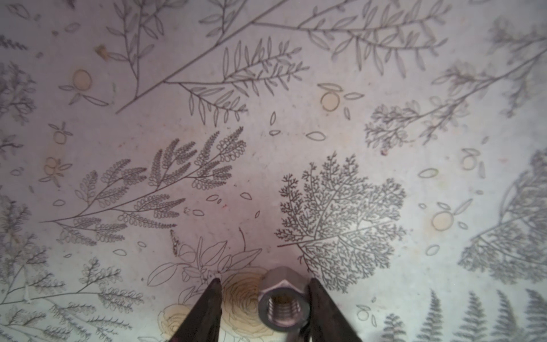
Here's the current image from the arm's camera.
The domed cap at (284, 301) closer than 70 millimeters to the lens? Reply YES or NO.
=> NO.
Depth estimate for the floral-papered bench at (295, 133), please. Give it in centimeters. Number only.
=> 8.4
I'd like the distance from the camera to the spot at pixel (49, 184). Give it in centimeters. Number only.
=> 9.4
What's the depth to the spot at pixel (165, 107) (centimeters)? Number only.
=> 8.4
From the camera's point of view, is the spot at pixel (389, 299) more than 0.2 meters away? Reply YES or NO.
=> NO.
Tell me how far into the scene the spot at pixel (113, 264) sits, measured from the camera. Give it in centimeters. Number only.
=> 10.1
